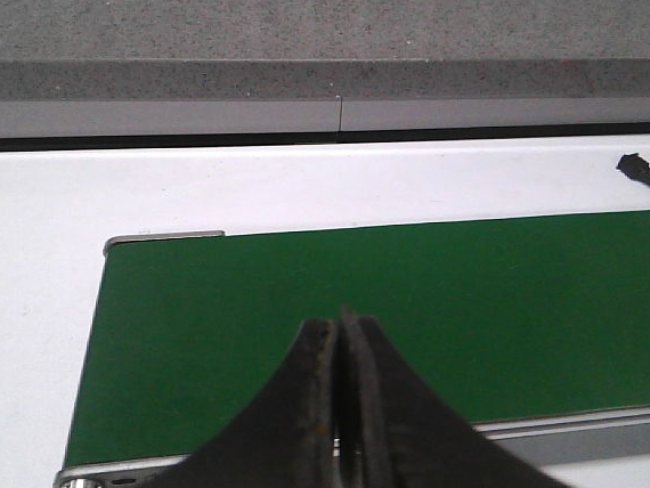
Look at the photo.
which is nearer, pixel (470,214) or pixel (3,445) pixel (3,445)
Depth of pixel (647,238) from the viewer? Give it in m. 0.396
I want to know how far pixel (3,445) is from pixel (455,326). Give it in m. 0.289
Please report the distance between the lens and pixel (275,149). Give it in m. 0.563
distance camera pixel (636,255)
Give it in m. 0.385
